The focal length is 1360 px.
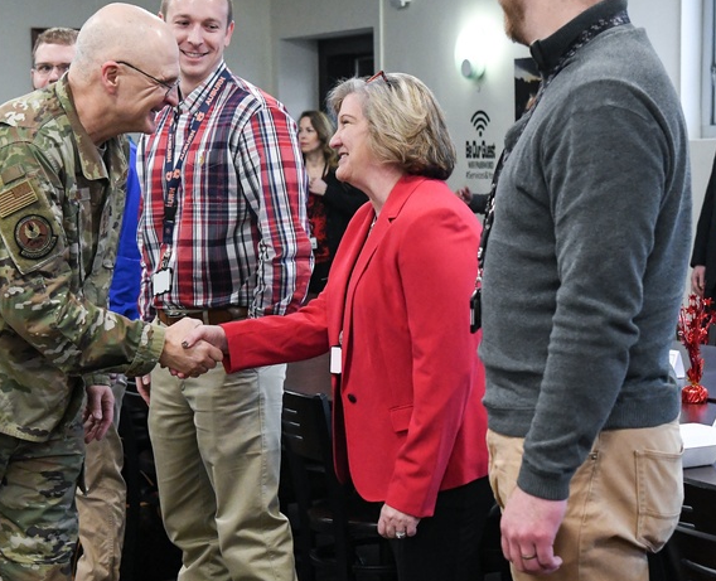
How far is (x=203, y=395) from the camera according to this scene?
3226 millimetres

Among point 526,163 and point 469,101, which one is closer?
point 526,163

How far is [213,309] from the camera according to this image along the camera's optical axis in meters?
3.30

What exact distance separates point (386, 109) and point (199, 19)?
900mm

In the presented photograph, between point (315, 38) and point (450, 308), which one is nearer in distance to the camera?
point (450, 308)

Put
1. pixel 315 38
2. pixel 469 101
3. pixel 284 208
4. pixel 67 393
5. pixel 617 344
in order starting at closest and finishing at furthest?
pixel 617 344 → pixel 67 393 → pixel 284 208 → pixel 469 101 → pixel 315 38

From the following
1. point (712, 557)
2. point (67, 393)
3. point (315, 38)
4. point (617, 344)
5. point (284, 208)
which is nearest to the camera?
point (617, 344)

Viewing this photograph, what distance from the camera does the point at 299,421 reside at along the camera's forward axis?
3710 millimetres

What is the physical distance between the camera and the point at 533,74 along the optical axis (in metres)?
8.33

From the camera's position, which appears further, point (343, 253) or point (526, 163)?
point (343, 253)

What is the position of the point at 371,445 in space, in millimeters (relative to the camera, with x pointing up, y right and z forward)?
(-301, 26, 2637)

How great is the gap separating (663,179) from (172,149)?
177 cm

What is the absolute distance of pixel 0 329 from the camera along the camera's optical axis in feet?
8.60

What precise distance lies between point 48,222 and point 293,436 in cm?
139

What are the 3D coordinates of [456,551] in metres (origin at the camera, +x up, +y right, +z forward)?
(-0.50, 0.19, 2.61)

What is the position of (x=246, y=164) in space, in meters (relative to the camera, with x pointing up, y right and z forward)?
(0.30, -0.27, 3.28)

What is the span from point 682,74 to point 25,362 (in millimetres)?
6095

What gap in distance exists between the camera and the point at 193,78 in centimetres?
340

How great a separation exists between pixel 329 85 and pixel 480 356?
8982mm

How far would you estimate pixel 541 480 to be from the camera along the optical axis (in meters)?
1.83

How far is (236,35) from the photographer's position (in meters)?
11.0

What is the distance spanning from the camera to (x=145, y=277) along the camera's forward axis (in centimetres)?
355

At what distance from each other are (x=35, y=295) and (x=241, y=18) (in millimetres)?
8785
